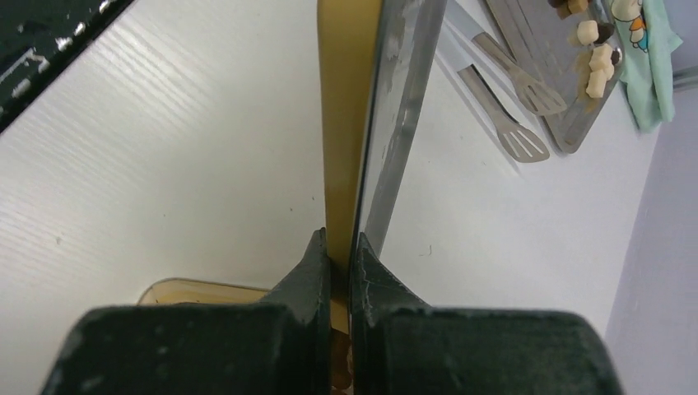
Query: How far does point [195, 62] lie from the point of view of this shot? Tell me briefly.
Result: 23.9 centimetres, roughly.
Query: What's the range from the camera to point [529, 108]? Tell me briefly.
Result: Approximately 43.9 centimetres.
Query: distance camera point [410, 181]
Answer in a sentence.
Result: The camera is 33.7 centimetres from point [410, 181].
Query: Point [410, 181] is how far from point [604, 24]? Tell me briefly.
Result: Close to 44.5 centimetres.
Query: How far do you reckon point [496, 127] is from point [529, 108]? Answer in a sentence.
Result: They're about 8.4 centimetres apart.
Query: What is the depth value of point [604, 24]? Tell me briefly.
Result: 52.4 centimetres from the camera.
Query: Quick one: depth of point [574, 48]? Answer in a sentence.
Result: It's about 50.0 centimetres away.
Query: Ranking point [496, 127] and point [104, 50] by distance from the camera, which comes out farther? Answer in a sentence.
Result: Point [496, 127], it's more distant.
